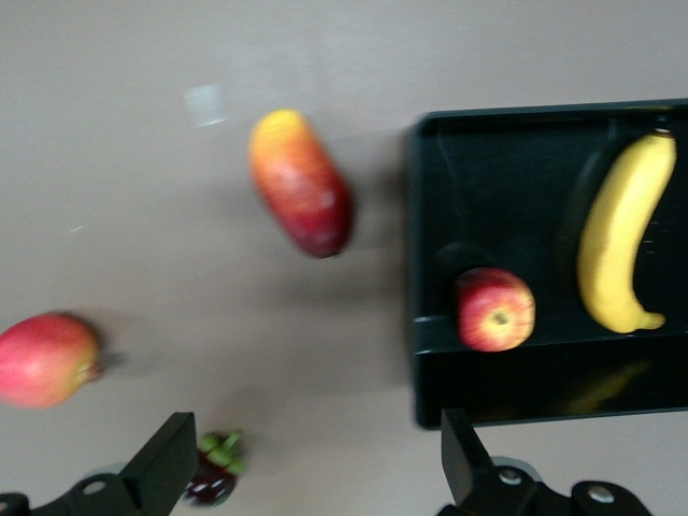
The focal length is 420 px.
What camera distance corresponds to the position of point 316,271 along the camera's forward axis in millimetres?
389

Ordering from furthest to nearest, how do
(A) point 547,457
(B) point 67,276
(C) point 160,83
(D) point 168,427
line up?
(A) point 547,457, (B) point 67,276, (C) point 160,83, (D) point 168,427

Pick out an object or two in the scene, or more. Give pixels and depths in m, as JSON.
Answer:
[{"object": "rounder red fruit", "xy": [45, 358], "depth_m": 0.340}]

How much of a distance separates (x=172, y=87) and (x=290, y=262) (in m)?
0.174

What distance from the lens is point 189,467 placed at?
5.68 inches

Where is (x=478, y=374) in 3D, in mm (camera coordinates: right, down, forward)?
(123, 105, 388)

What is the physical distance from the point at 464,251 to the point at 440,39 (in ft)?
0.591

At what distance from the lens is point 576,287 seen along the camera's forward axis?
1.330ft

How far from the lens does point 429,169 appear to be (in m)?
0.360

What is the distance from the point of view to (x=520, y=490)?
0.099 metres

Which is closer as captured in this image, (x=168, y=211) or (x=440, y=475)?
(x=168, y=211)

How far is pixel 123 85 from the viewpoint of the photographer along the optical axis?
1.084 feet

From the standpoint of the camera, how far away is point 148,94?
0.333 metres

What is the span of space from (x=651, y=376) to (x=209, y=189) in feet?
1.398

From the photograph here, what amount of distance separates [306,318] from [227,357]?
0.091m

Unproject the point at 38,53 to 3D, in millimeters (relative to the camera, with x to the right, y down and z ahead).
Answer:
(-240, -163, 321)

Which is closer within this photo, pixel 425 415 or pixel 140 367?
pixel 425 415

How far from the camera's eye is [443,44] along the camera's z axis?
0.330 meters
